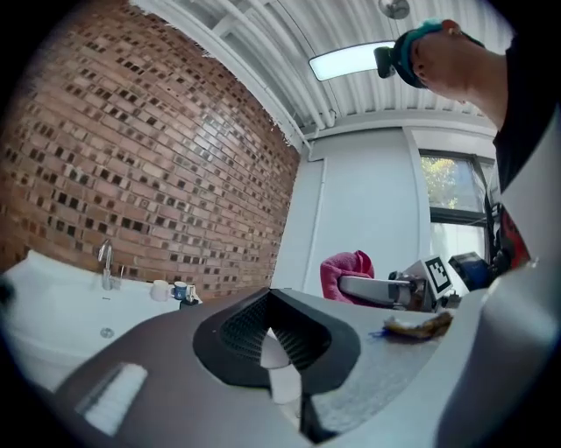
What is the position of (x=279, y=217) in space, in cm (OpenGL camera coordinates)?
(-6.2, 6.5, -147.5)

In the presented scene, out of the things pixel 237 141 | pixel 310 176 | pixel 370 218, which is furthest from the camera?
pixel 310 176

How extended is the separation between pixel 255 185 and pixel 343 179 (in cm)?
91.5

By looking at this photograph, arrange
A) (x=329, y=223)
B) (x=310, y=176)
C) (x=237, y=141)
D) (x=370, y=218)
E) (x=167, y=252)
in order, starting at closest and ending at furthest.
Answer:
(x=167, y=252), (x=237, y=141), (x=370, y=218), (x=329, y=223), (x=310, y=176)

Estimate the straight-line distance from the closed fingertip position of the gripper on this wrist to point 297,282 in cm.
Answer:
129.7

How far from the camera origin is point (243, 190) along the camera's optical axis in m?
1.054

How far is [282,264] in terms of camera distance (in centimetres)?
143.1

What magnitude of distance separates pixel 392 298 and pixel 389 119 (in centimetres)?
185.5

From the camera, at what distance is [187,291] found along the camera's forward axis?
0.661 m

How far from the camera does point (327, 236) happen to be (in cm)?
125.1

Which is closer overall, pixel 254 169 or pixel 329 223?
pixel 254 169

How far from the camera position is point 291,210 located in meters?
1.583

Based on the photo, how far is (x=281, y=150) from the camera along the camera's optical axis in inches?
55.74

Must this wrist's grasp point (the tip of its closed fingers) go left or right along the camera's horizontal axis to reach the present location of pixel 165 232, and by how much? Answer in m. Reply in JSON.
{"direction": "left", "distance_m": 0.695}

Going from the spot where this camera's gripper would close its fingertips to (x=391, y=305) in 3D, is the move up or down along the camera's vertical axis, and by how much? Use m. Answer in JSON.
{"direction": "down", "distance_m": 0.055}

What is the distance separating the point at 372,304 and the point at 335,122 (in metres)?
1.986

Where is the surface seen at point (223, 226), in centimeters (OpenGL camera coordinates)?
(-45.7, -2.2, -93.0)

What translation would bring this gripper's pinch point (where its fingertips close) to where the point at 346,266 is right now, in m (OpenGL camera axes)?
(0.083, -0.010, -0.070)

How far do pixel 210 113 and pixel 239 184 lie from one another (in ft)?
1.941

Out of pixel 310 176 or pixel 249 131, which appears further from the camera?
pixel 310 176

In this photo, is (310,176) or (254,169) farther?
(310,176)

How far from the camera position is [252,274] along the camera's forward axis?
3.951 ft

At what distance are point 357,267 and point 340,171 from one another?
1.446 meters

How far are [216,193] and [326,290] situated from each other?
3.076 ft

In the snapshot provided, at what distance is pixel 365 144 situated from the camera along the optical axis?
4.180 feet

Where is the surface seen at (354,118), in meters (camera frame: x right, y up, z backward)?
(0.866, 1.305, -1.278)

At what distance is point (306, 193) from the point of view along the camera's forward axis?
1541 mm
